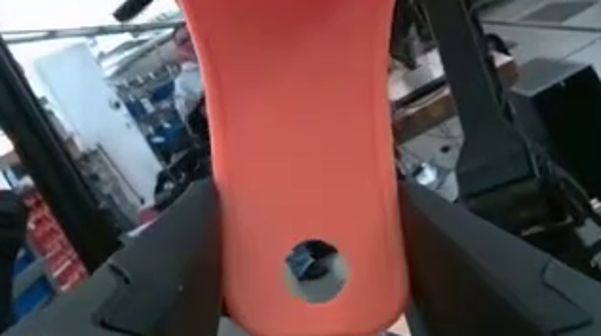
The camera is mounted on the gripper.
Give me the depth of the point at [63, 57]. Roughly 4527 mm
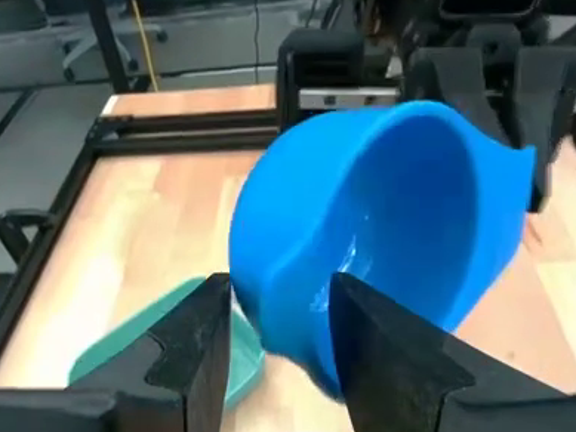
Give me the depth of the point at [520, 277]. Roughly 496 mm
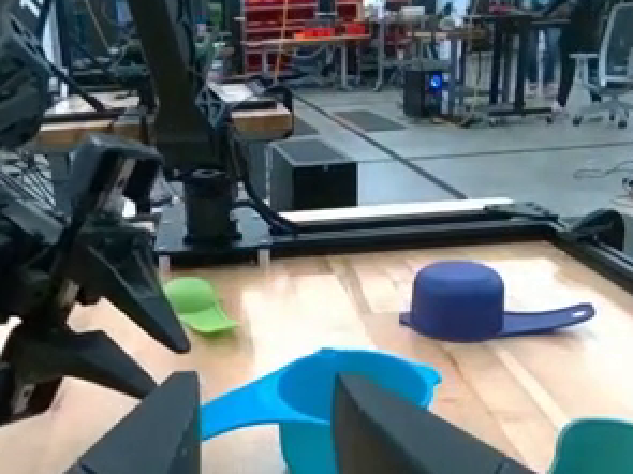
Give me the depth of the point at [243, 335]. Roughly 571 mm
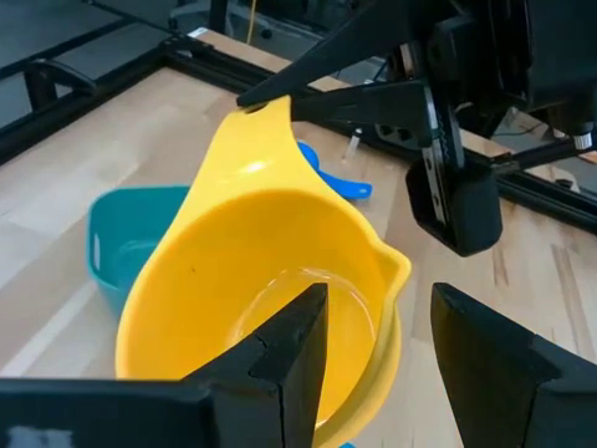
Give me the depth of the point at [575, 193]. Roughly 610 mm
